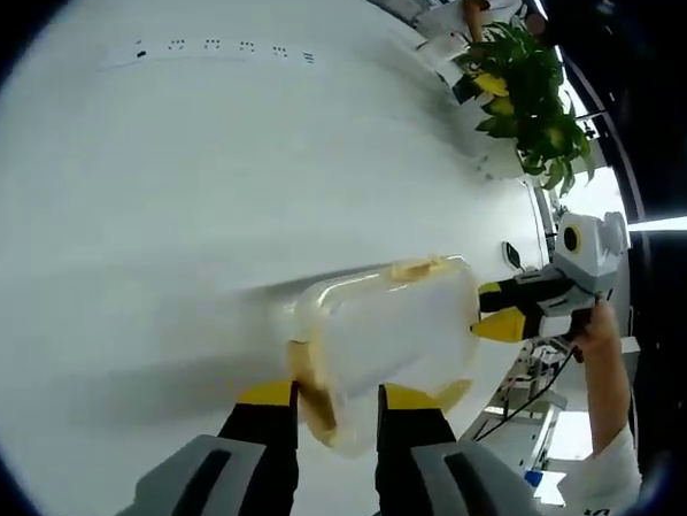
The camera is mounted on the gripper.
**distance from camera to the white table located at (148, 216)? (in millimetres)**
Roughly 125 mm from the viewpoint.

**Does the camera see the yellow latch located at (314, 390) from a shorter distance than the surface at (159, 158)? Answer yes or no.**
Yes.

**Check whether the surface at (190, 299) lies at a greater depth than the surface at (330, 116). Answer yes or no.**
No.

